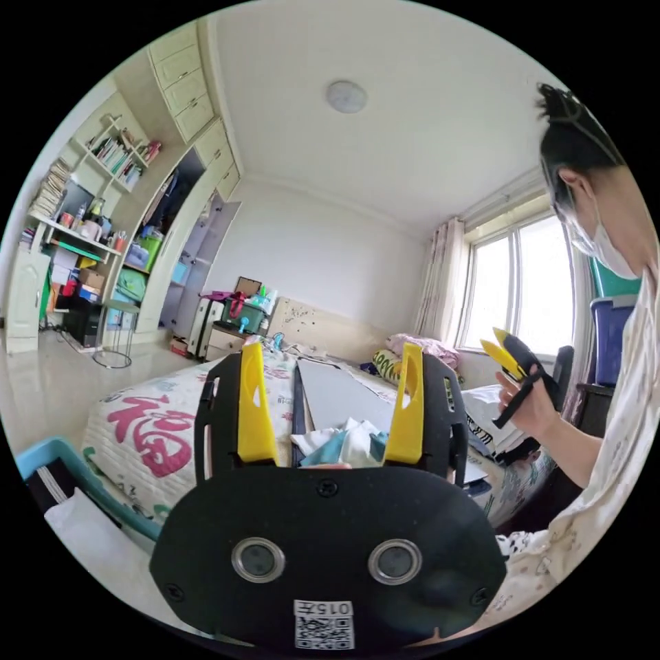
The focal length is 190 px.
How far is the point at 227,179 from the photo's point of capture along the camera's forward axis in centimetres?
300.3

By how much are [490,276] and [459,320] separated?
96.7 cm

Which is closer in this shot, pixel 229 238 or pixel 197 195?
pixel 197 195

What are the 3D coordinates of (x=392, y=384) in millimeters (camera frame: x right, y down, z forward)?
(901, 718, 2826)

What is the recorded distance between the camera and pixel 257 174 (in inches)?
134.14

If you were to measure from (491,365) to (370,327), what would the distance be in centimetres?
238.8

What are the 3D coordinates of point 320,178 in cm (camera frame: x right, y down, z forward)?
(-26.8, -339.4, 330.5)

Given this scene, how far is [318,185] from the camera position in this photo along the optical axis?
11.642ft

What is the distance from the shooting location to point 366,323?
12.804ft

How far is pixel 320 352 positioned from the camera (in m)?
3.36

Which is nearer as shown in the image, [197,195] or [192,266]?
[197,195]

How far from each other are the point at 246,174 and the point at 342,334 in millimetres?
4487

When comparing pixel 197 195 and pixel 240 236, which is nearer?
pixel 197 195

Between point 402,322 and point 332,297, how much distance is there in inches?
63.06

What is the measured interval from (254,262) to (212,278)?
97.8cm

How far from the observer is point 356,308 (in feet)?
12.78

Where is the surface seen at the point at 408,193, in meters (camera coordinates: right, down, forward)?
(1.499, -2.856, 3.039)

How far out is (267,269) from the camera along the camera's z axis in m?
3.65

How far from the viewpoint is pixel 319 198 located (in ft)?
12.33

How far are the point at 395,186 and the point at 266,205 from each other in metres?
2.78

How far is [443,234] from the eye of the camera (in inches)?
131.23
